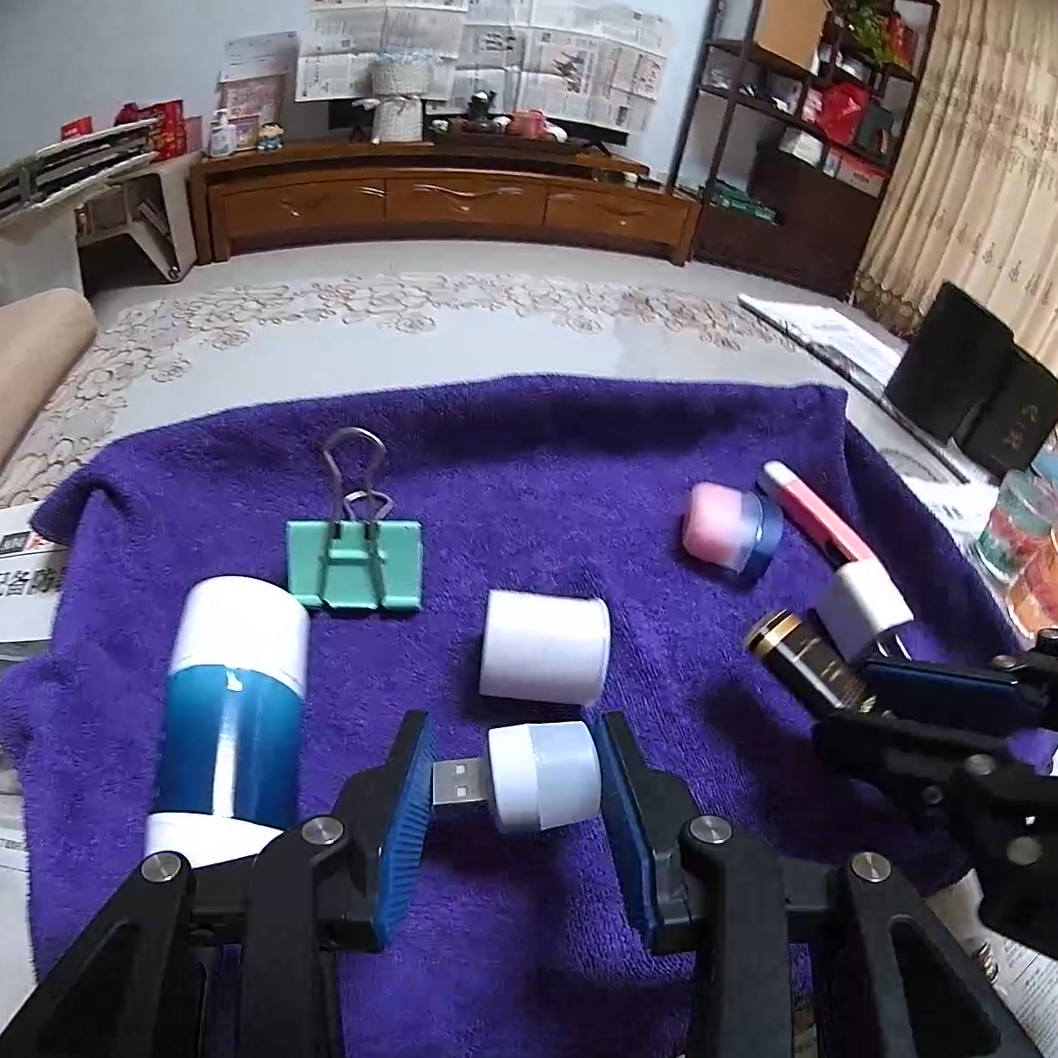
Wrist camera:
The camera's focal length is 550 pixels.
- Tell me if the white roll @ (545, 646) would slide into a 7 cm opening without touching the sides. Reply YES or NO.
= YES.
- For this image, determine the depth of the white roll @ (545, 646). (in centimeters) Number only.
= 13.2
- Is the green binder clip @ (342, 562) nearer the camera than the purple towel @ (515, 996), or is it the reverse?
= purple towel
